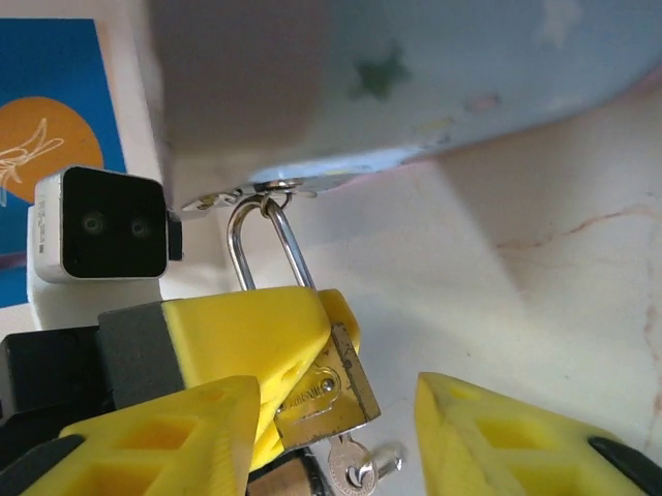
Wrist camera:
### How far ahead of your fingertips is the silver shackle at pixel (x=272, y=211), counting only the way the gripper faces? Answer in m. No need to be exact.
The silver shackle at pixel (x=272, y=211): 0.05m.

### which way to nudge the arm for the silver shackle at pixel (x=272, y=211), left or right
I'd say left.

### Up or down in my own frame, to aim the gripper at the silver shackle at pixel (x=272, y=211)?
Move up.

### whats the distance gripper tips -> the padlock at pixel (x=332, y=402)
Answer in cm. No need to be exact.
1cm from the fingertips.

